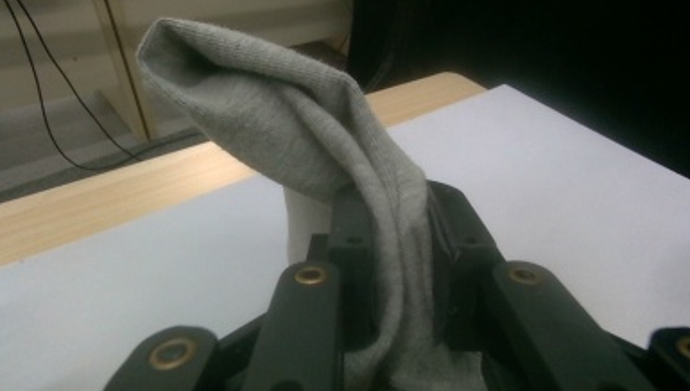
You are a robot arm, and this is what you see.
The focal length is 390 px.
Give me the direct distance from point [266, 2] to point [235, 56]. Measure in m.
Somewhere around 1.561 metres.

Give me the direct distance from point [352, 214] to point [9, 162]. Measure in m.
Somewhere around 1.537 metres.

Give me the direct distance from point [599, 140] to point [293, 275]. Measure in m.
Somewhere around 0.542 metres.

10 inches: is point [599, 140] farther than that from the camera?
yes

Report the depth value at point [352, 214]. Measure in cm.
The camera is 8.9 centimetres from point [352, 214].

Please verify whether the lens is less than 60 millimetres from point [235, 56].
no

